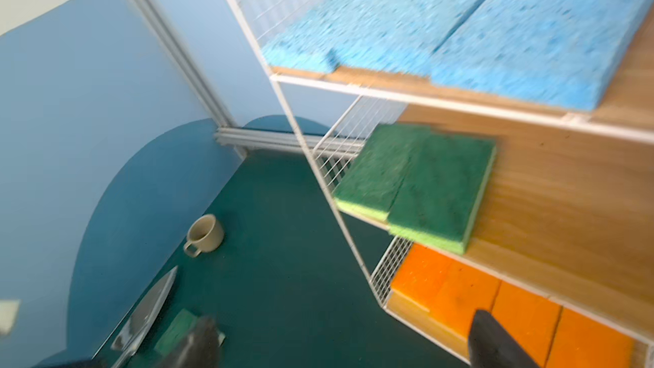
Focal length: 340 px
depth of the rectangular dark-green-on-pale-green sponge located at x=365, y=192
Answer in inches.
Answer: 14.4
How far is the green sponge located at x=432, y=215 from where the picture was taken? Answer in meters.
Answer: 0.313
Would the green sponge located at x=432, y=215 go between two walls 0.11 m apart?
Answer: yes
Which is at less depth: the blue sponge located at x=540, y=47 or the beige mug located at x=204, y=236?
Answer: blue sponge
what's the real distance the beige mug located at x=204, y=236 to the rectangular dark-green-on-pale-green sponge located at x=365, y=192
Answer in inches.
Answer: 21.6
